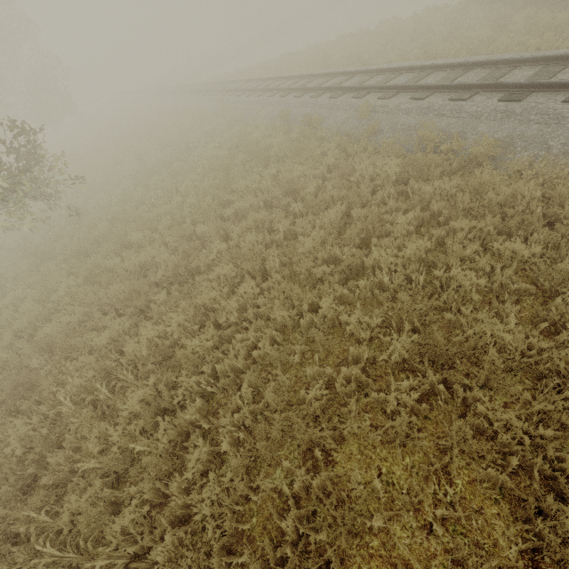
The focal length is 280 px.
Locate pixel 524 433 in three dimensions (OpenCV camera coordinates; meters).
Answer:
(2.54, 1.58, 3.01)

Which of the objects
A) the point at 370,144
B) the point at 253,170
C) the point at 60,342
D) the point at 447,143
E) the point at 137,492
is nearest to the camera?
the point at 137,492

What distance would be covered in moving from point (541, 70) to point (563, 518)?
30.4 feet

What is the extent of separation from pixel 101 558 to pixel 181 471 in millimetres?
1061

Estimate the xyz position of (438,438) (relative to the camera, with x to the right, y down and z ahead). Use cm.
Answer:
(174, 174, 321)

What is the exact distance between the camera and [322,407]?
149 inches

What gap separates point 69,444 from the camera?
14.1ft

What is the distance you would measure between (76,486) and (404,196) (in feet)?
24.9

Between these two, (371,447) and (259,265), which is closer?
(371,447)

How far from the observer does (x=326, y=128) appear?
9.60 meters

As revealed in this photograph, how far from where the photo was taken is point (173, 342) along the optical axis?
5273 mm

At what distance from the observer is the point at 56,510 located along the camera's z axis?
12.3 feet

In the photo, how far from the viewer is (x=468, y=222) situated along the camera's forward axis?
4.76 metres

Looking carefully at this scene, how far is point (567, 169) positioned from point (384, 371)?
4.86 m

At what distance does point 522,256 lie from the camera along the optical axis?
160 inches

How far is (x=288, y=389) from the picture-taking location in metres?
4.16

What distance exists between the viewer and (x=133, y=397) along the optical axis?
163 inches

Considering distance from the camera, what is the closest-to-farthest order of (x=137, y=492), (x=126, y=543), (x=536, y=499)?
(x=536, y=499) → (x=126, y=543) → (x=137, y=492)

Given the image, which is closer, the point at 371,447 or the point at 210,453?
the point at 371,447

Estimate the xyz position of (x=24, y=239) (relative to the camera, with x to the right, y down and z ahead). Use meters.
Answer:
(-11.21, -1.94, 12.27)

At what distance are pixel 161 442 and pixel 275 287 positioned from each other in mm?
2793

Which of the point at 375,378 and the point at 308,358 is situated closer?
the point at 375,378
